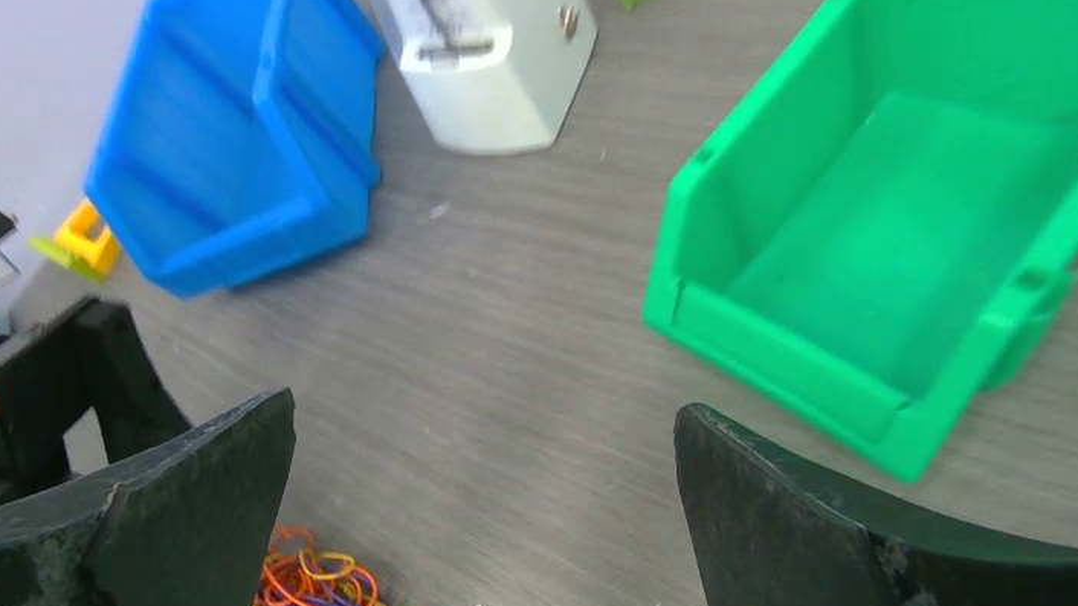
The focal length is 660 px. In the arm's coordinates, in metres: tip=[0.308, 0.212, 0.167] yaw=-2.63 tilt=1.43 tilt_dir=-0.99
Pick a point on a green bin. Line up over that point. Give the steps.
Green bin: pixel (892, 199)
Going straight down, the gripper lands at: (654, 556)
Error right in the image: about 0.127 m
Error up in the image: about 0.142 m
Image right, in the arm's axes = (cos(yaw), sin(yaw)) = (cos(-2.63), sin(-2.63)) = (-0.872, -0.490)
Image up, in the arm's axes = (-sin(yaw), cos(yaw)) = (0.490, -0.872)
Move = error right * image right + error up * image up = 0.127 * (-0.872, -0.490) + 0.142 * (0.490, -0.872) = (-0.041, -0.186) m
Goal = tip + move = (0.308, 0.212) + (-0.041, -0.186) = (0.267, 0.026) m
Distance to move = sqrt((-0.041)^2 + (-0.186)^2) = 0.190 m
Already lined up (within 0.02 m)? 0.190 >= 0.02, so no
